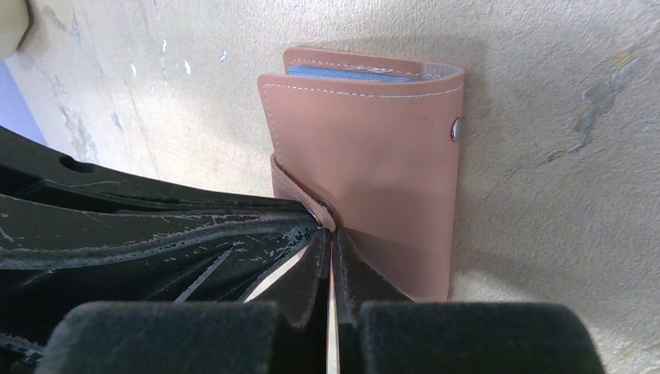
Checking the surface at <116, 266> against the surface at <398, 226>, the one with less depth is the surface at <116, 266>.
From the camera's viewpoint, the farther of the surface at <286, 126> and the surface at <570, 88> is the surface at <286, 126>.
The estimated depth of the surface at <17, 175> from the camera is 9cm.
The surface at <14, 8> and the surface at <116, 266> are 36cm apart.
